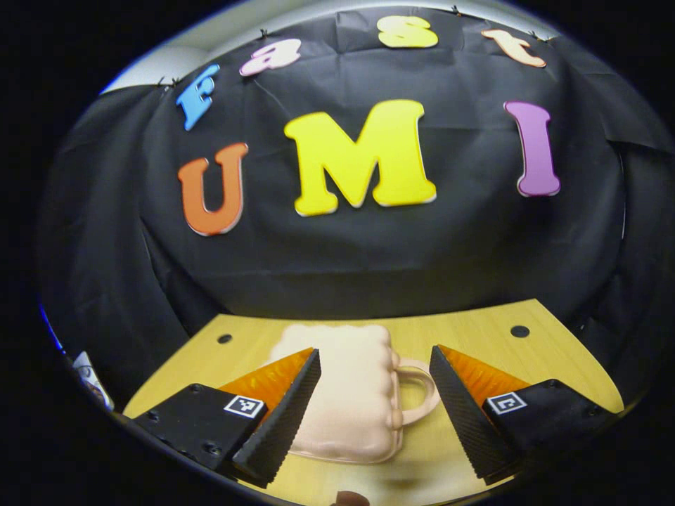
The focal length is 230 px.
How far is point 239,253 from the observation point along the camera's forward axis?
1.926ft

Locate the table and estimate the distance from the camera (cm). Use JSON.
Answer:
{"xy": [492, 330], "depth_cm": 38.9}

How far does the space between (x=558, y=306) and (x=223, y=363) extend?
3.164 feet

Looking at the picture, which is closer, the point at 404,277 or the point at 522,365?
the point at 522,365

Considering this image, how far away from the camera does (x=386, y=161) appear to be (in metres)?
0.44

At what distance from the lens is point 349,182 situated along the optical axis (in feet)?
1.54

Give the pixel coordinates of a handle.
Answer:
[422, 397]

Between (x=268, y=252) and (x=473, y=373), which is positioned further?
(x=268, y=252)

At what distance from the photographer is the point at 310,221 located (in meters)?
0.51

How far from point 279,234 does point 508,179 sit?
1.867 ft

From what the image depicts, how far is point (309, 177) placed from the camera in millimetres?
489

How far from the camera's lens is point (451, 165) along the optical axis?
40.2 centimetres

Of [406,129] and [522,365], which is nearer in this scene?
[522,365]

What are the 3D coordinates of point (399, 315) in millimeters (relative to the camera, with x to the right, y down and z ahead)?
(155, 184, 540)

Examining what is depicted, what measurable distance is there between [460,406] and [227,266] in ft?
2.18

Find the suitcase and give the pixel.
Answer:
(352, 393)

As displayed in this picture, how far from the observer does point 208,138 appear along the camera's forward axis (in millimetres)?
535

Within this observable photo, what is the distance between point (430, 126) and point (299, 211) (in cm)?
37.5

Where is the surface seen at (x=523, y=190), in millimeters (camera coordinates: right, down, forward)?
(419, -170, 363)

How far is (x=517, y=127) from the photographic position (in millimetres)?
321
